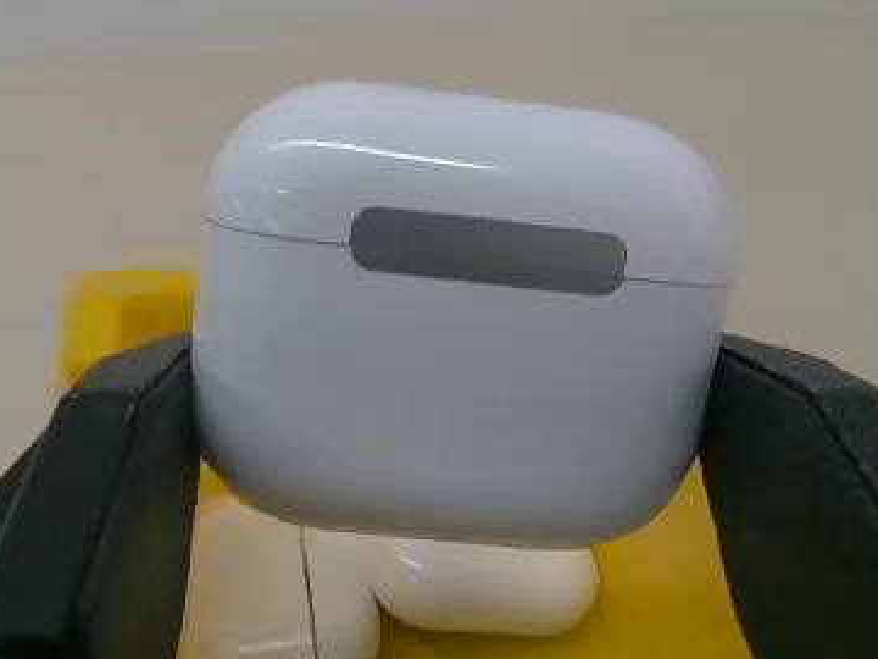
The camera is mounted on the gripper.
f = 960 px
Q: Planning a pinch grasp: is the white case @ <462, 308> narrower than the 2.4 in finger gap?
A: yes
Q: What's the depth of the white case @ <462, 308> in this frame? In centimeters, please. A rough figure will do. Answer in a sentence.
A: Seen from the camera, the white case @ <462, 308> lies at a depth of 8 cm.
